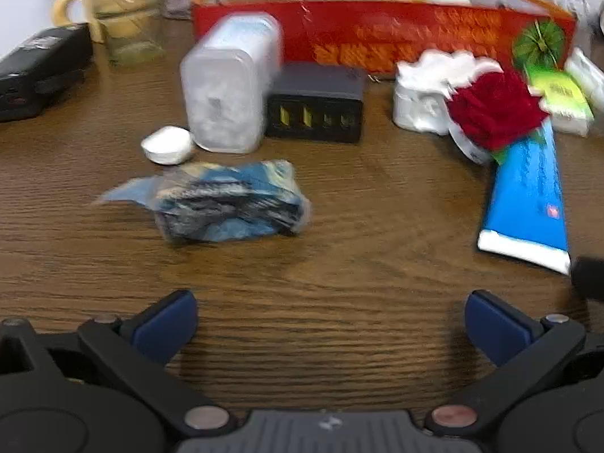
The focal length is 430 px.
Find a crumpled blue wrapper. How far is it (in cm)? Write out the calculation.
Pixel: (228, 201)
Edges: (202, 163), (205, 241)
Size in pixels = sqrt((205 - 202)^2 + (241 - 163)^2) = 78 px
Physical size ≈ 3.5 cm
Depth = focal length * physical size / size in pixels = 430 * 3.5 / 78 = 19.3 cm
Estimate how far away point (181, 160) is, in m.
0.239
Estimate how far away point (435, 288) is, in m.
0.172
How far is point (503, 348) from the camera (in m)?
0.111
